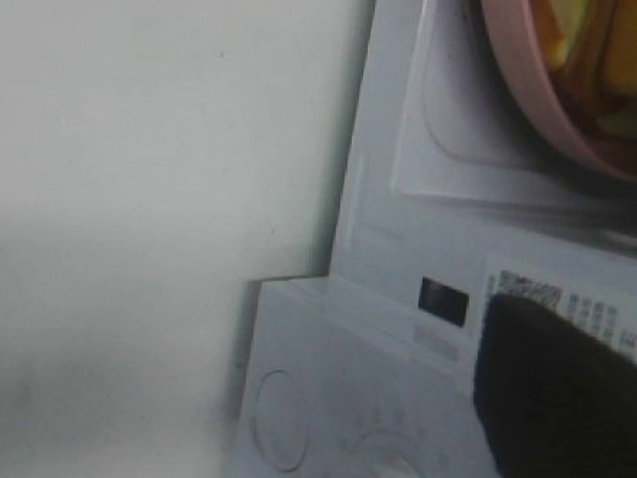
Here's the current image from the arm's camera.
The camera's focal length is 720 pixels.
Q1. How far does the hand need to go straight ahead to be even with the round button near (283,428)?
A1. 0.12 meters.

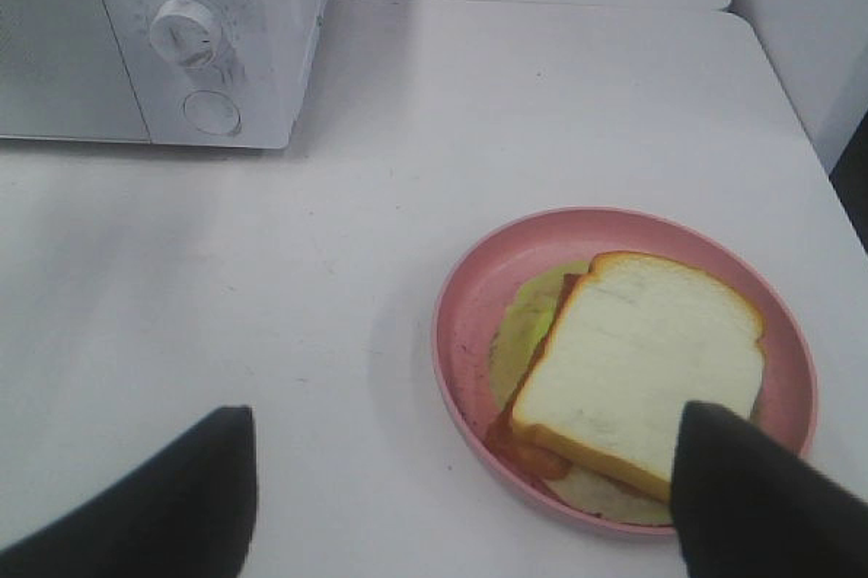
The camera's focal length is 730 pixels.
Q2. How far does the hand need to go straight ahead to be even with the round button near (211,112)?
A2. 0.39 meters.

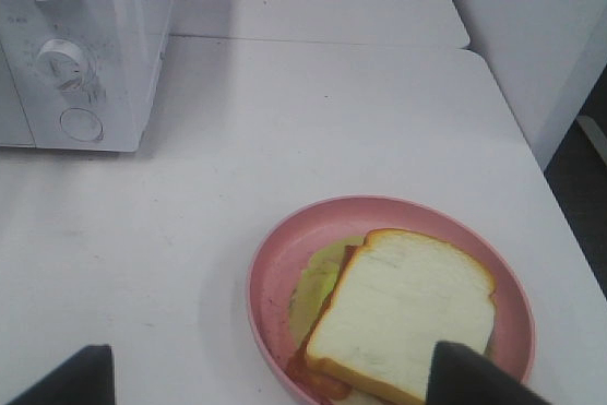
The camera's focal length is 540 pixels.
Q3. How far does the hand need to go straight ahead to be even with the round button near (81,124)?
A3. 0.39 meters.

